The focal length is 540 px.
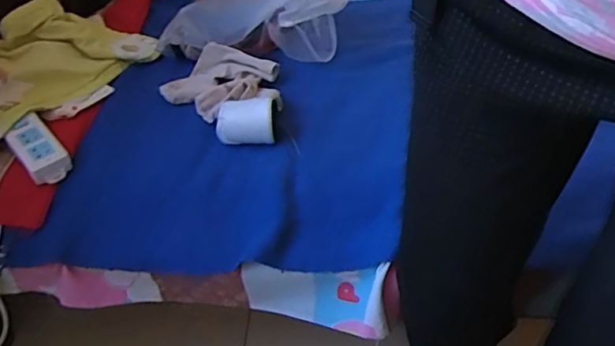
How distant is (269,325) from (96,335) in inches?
17.94

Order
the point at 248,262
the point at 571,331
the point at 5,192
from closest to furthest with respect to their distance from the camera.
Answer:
1. the point at 571,331
2. the point at 248,262
3. the point at 5,192

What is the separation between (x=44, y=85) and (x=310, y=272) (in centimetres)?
57.3

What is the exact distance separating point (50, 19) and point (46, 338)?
0.662m

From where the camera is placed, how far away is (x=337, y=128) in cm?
90.4

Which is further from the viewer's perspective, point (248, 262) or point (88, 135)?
point (88, 135)

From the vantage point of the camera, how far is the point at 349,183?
81.9 centimetres

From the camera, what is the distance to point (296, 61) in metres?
0.998

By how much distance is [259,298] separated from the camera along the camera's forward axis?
79.0cm

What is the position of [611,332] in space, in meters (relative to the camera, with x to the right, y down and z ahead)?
(0.271, 0.142, 0.487)

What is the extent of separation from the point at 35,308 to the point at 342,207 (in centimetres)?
72.9

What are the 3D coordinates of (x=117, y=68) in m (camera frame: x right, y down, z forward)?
(-0.357, -0.198, 1.011)

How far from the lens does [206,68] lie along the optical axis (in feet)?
3.246

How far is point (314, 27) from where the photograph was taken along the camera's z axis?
104.1cm

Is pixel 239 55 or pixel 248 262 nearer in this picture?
pixel 248 262

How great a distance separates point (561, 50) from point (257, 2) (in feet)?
2.180

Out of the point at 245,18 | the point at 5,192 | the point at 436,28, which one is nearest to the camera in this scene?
the point at 436,28

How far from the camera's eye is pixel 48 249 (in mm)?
786

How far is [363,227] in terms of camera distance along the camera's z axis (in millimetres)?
770

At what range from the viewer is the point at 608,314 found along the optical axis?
0.490 metres

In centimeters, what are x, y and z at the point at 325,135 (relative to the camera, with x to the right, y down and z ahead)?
(2.9, -6.3, 89.2)

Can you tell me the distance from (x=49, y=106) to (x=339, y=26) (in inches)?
21.72

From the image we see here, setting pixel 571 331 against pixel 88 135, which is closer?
pixel 571 331
